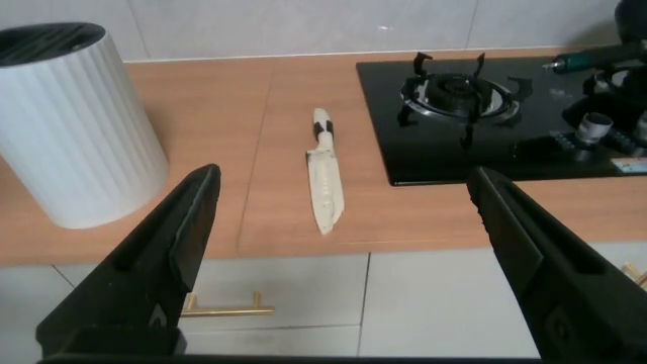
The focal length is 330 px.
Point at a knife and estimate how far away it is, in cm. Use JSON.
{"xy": [324, 182], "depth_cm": 43.6}
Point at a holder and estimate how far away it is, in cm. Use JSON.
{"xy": [75, 120], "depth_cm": 33.2}
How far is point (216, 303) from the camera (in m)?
0.509
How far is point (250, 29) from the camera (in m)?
0.776
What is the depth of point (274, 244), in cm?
38.7
